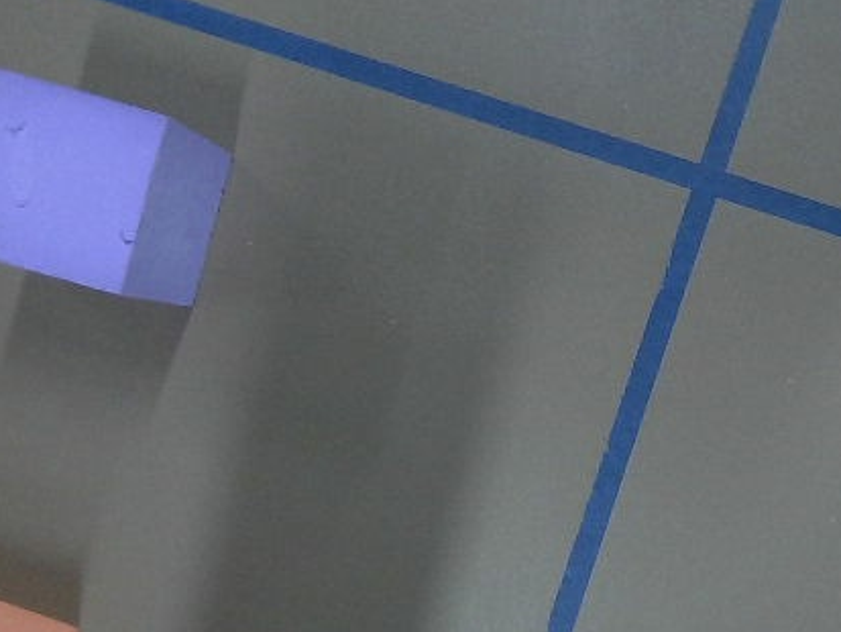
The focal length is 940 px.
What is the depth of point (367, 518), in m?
0.36
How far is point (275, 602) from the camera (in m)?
0.36
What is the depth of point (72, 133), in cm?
30.1
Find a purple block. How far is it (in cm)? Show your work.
Pixel: (86, 190)
Edges: (66, 278), (114, 103)
Span in pixels = √((114 - 66)² + (278 - 103)²) = 181 px
Physical span ≈ 5.8 cm
Depth = focal length · physical span / span in pixels = 940 · 5.8 / 181 = 30.1 cm
